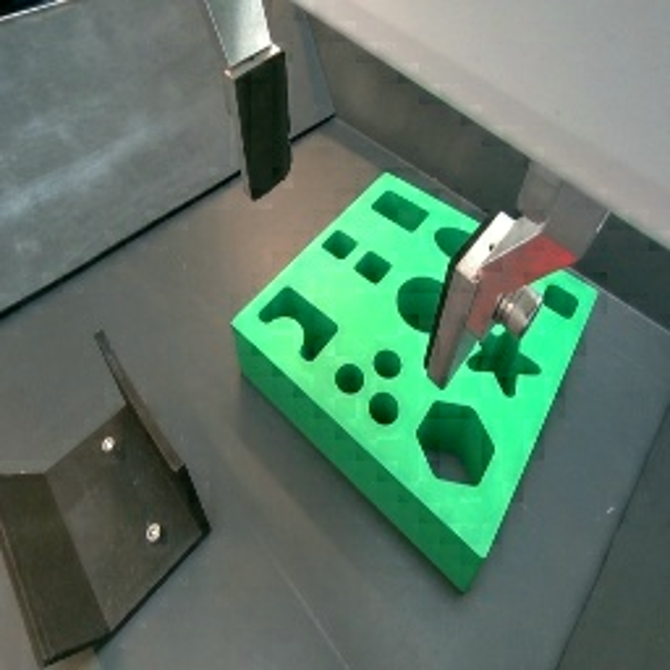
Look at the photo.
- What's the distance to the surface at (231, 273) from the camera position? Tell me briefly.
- 17.6 inches, roughly.
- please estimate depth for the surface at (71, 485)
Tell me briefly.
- 12.4 inches or so.
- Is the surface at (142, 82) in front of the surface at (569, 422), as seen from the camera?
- No.
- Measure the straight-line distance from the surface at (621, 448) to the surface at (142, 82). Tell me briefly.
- It comes to 22.8 inches.
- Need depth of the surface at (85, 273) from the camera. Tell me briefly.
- Looks like 17.7 inches.
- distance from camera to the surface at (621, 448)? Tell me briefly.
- Estimated at 13.2 inches.
